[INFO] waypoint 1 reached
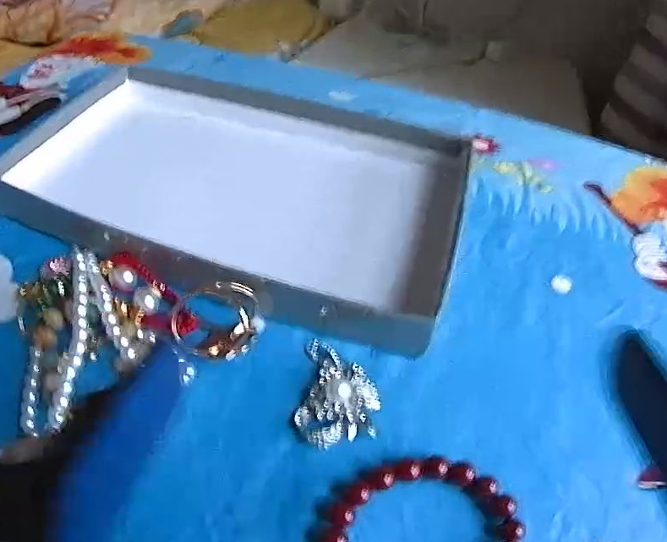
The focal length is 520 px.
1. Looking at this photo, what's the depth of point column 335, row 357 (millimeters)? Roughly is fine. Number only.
251
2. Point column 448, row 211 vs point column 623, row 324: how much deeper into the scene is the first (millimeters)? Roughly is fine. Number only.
49
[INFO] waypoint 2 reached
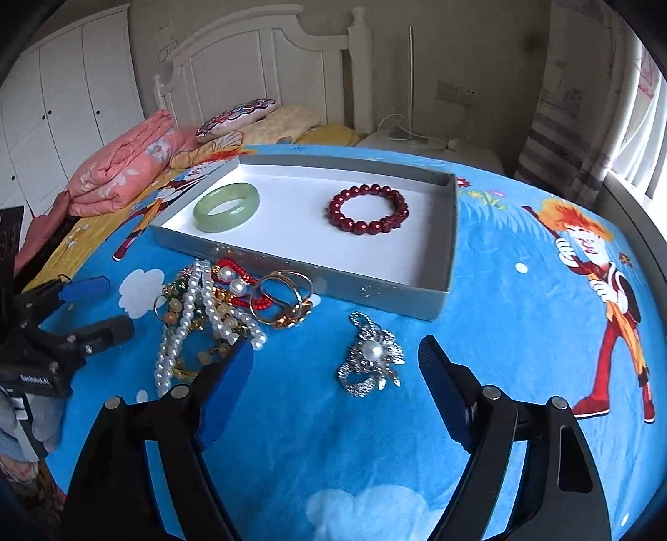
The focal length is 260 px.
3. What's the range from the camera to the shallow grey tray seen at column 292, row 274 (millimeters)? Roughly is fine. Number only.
173
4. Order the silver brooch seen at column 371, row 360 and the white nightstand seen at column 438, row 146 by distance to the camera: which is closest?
silver brooch
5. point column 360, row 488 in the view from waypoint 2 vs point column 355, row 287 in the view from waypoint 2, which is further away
point column 355, row 287 in the view from waypoint 2
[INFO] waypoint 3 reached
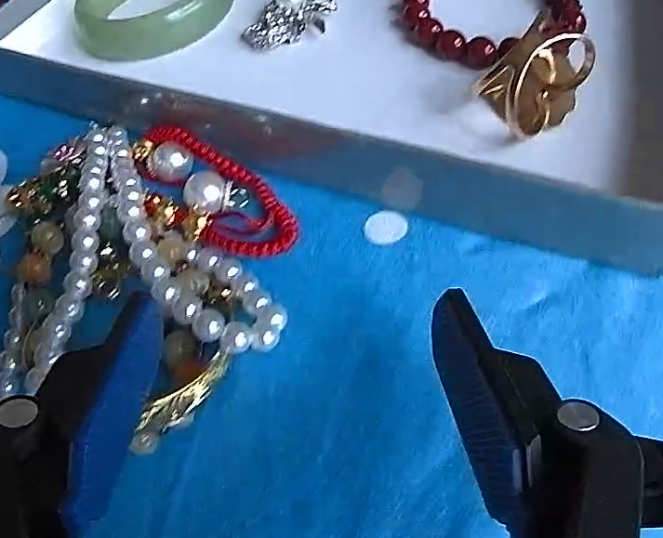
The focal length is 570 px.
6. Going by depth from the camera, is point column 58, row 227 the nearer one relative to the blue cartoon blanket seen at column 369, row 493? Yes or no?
no
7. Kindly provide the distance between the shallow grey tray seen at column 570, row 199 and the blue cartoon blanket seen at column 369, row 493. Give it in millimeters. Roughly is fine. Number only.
87
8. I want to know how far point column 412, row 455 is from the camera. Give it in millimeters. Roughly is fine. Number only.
136
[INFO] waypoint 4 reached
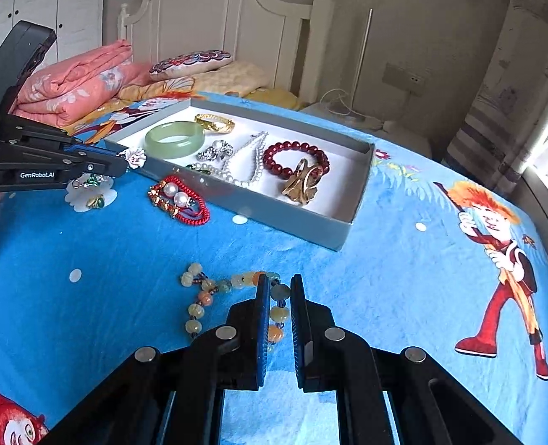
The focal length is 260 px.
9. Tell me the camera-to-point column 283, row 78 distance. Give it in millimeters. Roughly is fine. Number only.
1062
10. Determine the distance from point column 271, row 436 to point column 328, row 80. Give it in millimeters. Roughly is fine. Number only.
1191
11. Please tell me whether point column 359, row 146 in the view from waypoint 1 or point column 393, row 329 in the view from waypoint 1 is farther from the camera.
point column 359, row 146 in the view from waypoint 1
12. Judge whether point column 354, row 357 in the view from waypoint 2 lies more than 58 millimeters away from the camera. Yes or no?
yes
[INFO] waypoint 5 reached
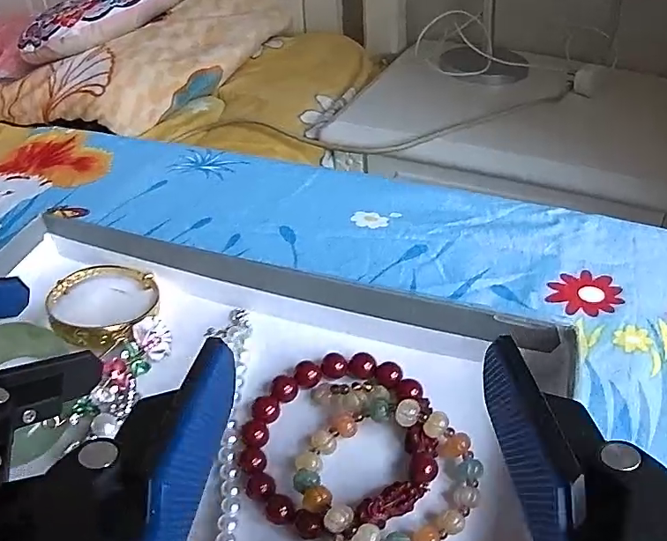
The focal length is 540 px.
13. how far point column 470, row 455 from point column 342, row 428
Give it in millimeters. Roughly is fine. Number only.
49
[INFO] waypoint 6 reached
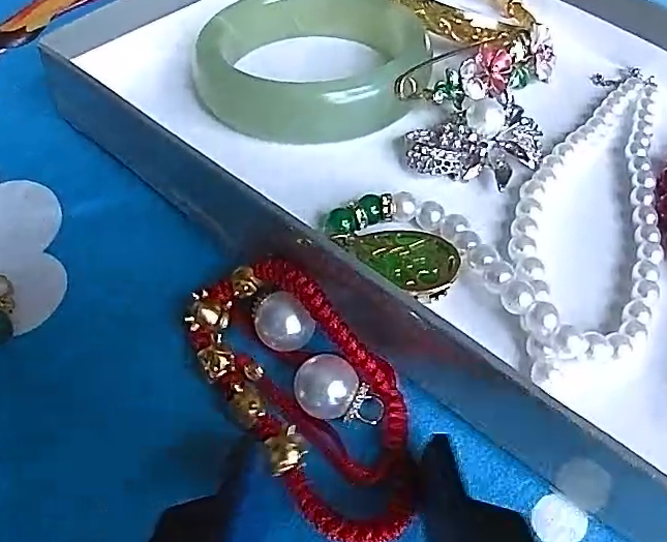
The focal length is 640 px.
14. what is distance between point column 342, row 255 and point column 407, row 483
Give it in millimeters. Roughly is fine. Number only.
48
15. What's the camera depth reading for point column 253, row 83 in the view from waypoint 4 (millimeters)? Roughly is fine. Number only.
994
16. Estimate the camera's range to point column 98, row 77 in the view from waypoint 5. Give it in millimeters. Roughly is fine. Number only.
763
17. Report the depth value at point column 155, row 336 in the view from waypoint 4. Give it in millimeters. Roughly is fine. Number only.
139
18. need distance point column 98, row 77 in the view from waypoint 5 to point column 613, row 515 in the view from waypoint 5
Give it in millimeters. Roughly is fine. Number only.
877
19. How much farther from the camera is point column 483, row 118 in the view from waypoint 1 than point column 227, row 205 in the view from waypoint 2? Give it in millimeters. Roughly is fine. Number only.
158
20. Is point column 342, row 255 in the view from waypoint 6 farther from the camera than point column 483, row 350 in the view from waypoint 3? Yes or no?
yes
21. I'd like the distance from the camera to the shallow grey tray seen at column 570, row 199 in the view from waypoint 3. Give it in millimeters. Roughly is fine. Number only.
135
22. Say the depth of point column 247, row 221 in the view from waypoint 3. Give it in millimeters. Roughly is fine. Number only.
174
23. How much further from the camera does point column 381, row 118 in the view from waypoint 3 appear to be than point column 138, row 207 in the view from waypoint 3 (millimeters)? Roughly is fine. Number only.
36
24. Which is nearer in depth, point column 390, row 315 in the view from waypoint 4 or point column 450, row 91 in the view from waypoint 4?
point column 390, row 315 in the view from waypoint 4
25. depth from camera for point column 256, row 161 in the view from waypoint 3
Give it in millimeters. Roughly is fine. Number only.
178
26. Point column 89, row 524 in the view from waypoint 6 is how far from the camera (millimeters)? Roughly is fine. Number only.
121
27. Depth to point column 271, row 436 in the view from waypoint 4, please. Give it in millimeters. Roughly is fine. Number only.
104
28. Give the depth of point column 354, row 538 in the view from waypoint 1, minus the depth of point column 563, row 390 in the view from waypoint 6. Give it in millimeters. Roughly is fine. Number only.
59
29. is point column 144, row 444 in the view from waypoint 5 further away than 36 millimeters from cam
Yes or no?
yes
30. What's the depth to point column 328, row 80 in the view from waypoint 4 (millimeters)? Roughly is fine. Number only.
1002
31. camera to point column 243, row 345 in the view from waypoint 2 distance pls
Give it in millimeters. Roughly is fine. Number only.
100
